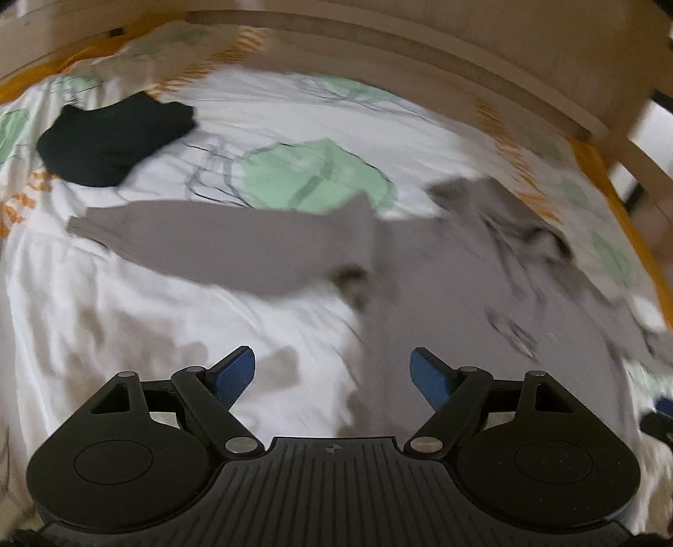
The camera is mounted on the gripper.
What distance is the hoodie located at (484, 303) from the camera at? Roughly is fine. Reply in plain English.
Answer: 0.32 metres from the camera.
Camera-to-surface at (541, 324) range? Roughly is fine. Reply in plain English.
Answer: Approximately 0.32 metres.
Between the sleeve located at (227, 248) and the black garment located at (114, 143), how far is it? Roughly is fine. Reply in plain English.
Answer: 0.26 metres
the surface at (320, 262) further than 0.7 metres from cam
Answer: nope
